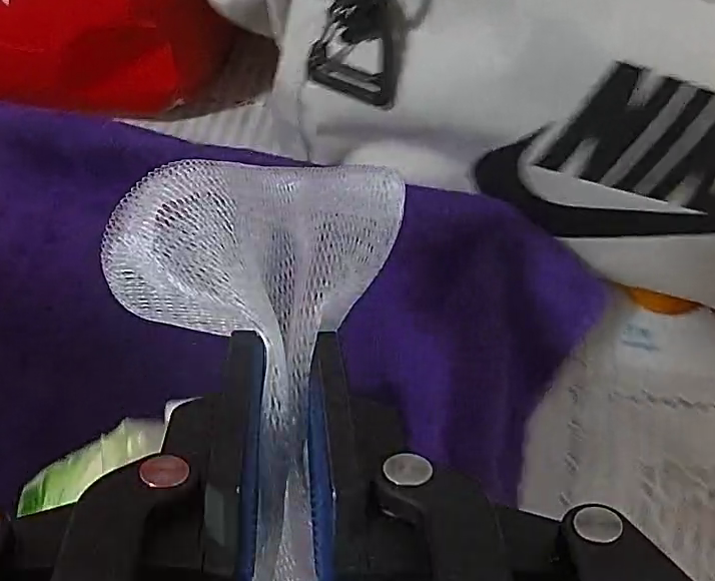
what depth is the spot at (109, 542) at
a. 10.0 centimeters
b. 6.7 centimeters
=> b. 6.7 centimeters
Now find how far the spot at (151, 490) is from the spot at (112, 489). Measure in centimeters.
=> 0.5 centimeters.
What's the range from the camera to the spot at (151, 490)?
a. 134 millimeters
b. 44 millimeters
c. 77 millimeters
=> c. 77 millimeters
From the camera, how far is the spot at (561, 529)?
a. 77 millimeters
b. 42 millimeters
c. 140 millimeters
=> a. 77 millimeters
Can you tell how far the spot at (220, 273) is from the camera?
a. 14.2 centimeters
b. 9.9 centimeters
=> a. 14.2 centimeters
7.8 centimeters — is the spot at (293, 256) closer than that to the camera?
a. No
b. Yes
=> a. No
